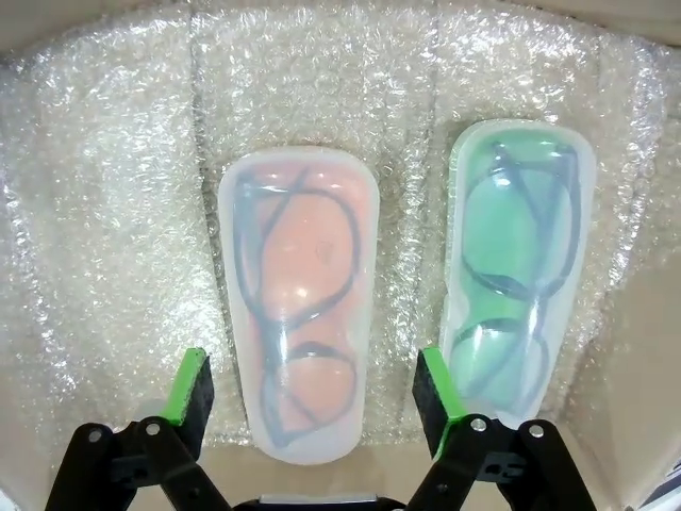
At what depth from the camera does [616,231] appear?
166mm

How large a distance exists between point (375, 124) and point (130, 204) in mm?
117

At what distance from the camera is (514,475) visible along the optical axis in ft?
0.303

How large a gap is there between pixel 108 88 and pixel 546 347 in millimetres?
233

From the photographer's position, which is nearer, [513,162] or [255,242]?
[513,162]

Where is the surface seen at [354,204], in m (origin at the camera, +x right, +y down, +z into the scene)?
(0.006, -0.023, 0.154)

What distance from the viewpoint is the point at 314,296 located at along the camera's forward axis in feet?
0.549

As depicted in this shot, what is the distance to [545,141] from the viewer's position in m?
0.130

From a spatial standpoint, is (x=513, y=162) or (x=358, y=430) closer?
(x=513, y=162)

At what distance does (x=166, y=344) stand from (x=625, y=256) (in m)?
0.258

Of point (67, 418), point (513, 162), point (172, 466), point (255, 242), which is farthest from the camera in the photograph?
point (67, 418)

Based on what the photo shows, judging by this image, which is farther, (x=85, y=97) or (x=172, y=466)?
(x=85, y=97)

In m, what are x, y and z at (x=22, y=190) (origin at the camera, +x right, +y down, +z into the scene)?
(-0.171, -0.039, 0.153)

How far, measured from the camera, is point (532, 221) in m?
0.140

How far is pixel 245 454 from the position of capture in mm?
216

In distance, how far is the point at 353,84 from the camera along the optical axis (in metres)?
0.142

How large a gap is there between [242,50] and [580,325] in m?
0.223

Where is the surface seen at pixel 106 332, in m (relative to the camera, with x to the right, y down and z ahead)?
(-0.135, 0.040, 0.192)

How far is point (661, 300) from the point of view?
0.482ft

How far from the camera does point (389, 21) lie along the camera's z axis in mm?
129

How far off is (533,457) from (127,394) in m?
0.231

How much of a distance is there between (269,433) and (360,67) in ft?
0.625

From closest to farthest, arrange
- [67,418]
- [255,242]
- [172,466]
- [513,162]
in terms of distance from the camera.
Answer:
[172,466], [513,162], [255,242], [67,418]
